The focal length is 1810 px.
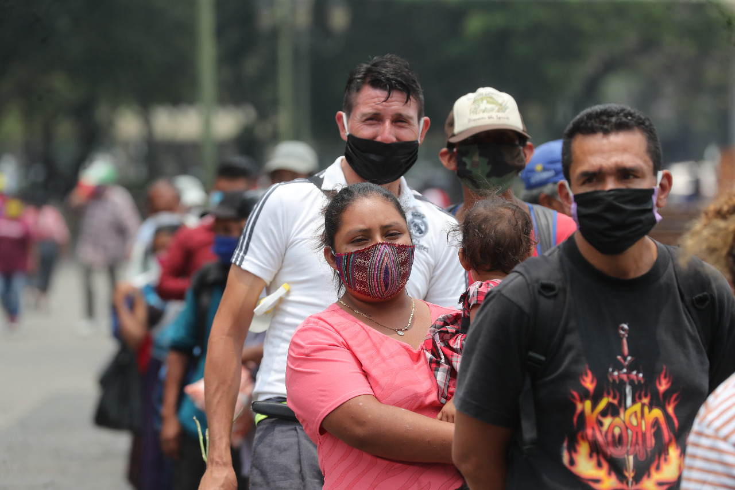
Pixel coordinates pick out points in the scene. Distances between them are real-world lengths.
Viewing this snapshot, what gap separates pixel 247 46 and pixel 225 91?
173 inches

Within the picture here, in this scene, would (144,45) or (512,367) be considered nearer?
(512,367)

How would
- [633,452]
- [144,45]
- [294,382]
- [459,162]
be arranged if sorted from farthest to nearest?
[144,45], [459,162], [294,382], [633,452]

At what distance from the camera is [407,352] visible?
5.23 metres

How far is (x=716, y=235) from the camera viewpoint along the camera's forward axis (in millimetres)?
3877

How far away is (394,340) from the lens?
5305 millimetres

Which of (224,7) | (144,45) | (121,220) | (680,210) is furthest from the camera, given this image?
(224,7)

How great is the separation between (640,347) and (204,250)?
807cm

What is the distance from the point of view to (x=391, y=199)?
5719 millimetres

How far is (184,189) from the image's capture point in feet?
68.4

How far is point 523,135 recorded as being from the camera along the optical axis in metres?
6.97

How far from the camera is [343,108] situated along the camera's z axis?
278 inches

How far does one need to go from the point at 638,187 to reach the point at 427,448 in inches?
41.7

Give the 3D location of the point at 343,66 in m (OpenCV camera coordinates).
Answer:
(-0.93, -6.78, 68.87)

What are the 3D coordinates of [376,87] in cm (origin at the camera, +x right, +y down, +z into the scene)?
(3, -58, 668)

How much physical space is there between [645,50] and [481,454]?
65.9m

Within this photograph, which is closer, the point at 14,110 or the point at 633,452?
the point at 633,452

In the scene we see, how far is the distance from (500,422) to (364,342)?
3.61 feet

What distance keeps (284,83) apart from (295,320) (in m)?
41.9

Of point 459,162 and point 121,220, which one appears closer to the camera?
point 459,162

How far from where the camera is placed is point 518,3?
63.8 m

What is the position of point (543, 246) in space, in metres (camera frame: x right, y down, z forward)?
(0.64, 0.00, 6.60)

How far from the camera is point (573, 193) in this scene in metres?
4.31
